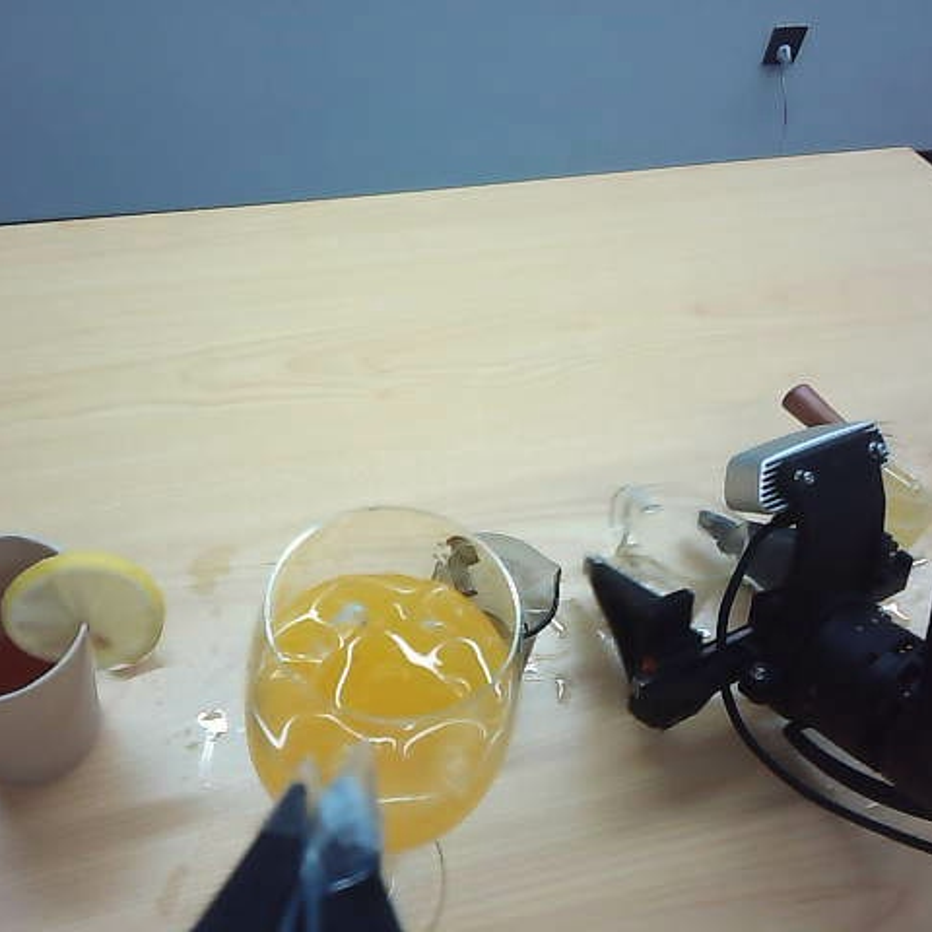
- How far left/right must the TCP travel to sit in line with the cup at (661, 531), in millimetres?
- right: 155 mm
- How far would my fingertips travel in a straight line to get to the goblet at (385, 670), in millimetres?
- 147 mm
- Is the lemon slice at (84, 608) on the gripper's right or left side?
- left
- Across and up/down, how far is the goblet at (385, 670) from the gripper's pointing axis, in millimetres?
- right: 4 mm and down: 86 mm
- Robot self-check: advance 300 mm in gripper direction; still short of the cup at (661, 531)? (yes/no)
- yes
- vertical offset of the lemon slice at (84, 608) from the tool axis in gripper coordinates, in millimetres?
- down: 127 mm
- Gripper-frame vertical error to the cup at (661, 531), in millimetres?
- down: 197 mm
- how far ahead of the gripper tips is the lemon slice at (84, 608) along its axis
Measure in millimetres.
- 198 mm
